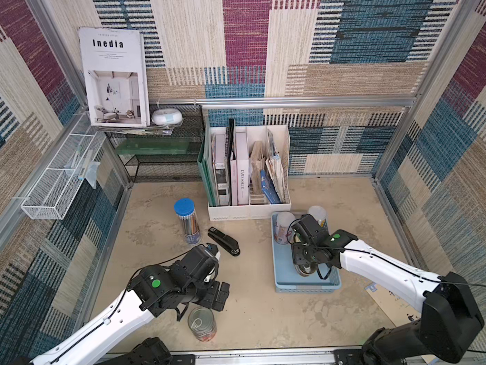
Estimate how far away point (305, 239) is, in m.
0.686
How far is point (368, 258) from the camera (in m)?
0.543
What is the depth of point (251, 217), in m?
1.073
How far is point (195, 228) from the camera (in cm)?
95.4
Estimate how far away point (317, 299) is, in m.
0.875
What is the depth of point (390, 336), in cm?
59.8
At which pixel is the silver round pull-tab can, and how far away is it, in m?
(201, 320), 0.735 m
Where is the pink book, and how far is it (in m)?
(240, 186), 1.013 m
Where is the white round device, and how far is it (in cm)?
(168, 116), 87.1 cm
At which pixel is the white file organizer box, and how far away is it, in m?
(250, 168), 0.957 m
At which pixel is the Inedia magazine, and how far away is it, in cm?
(117, 93), 79.8 cm
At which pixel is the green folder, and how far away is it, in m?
(205, 158), 0.847 m
